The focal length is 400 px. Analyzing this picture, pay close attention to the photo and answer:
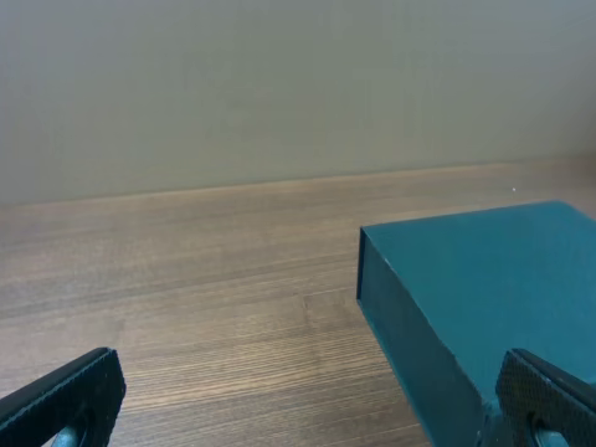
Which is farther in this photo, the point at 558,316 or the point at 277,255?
the point at 277,255

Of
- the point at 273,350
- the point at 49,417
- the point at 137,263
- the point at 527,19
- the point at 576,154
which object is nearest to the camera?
the point at 49,417

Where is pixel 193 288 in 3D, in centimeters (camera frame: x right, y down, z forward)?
(-10.3, 6.4, 40.2)

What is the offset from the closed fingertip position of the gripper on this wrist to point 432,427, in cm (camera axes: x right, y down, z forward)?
(8.3, 9.6, 15.7)

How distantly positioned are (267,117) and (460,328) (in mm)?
436

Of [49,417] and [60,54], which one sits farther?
[60,54]

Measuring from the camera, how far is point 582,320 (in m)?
0.233

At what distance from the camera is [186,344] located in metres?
0.337

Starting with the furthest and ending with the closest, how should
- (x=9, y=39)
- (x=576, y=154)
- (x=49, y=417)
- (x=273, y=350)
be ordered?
(x=576, y=154) → (x=9, y=39) → (x=273, y=350) → (x=49, y=417)

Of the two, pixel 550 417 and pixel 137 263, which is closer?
pixel 550 417

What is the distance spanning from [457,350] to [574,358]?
0.203 ft

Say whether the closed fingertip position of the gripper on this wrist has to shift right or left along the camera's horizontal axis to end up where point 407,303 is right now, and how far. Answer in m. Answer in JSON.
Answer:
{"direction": "right", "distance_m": 0.070}

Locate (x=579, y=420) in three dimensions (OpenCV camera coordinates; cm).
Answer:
(4.8, 3.4, 6.6)

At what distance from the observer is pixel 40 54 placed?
502 millimetres

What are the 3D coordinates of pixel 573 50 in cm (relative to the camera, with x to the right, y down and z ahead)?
(43.1, -27.2, 60.9)

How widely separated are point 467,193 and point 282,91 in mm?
304

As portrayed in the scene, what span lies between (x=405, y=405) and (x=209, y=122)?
1.471ft

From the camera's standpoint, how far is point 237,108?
57.2 centimetres

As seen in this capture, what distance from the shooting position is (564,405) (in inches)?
2.74

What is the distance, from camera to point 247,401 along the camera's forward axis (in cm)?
28.7

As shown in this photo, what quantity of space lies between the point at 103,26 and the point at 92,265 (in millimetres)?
291

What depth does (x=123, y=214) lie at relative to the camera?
0.546 meters

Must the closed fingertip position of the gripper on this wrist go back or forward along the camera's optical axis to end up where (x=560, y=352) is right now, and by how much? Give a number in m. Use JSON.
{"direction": "forward", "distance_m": 0.118}

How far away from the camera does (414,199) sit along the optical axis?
561mm

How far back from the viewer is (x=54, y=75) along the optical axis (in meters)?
0.515

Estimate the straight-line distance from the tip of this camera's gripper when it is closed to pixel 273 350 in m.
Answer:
0.244
